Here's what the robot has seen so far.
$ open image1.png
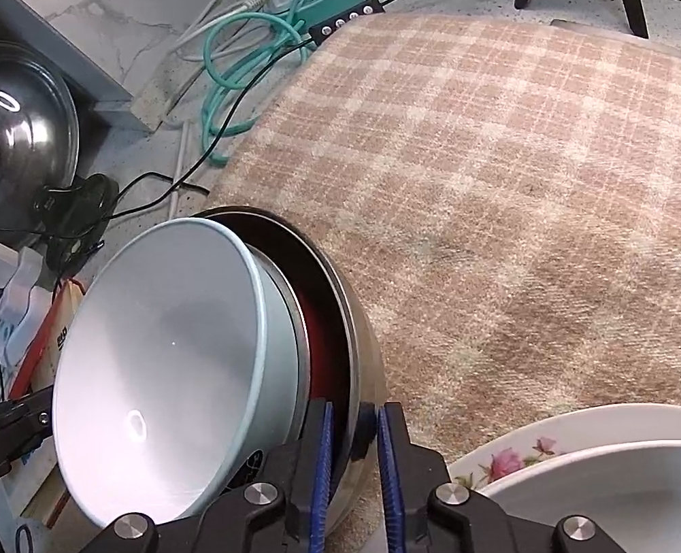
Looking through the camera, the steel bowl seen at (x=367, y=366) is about 11.6 centimetres away.
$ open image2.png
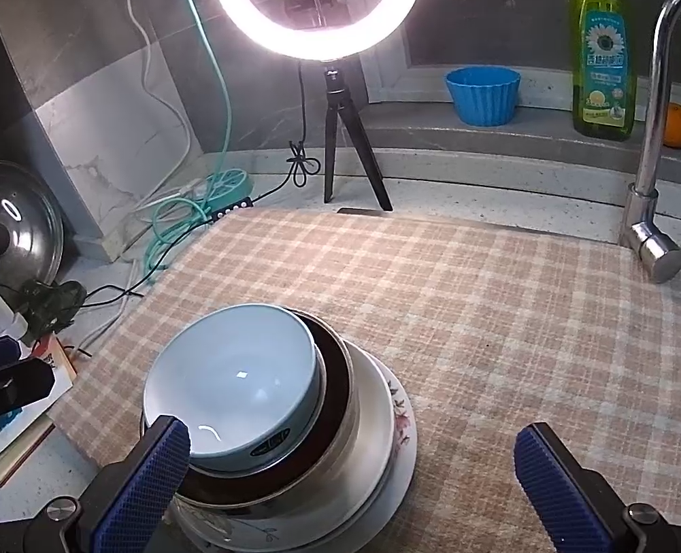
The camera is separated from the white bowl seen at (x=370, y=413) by 26.7 centimetres.
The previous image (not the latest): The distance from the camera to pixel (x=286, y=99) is 27.8 centimetres.
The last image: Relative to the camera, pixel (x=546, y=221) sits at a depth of 49.4 centimetres.
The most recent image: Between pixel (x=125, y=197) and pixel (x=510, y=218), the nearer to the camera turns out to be pixel (x=510, y=218).
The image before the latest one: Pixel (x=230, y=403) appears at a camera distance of 13.3 centimetres.
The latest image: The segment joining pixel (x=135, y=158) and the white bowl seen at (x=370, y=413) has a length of 67.6 centimetres.
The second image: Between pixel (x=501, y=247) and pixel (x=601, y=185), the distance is 20.8 centimetres.
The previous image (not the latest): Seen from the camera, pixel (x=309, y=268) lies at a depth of 13.1 centimetres.
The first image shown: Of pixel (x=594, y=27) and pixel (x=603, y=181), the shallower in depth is pixel (x=603, y=181).
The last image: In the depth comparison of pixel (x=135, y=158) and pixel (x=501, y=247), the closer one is pixel (x=501, y=247).
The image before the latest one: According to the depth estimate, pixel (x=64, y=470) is 11.5 centimetres from the camera.
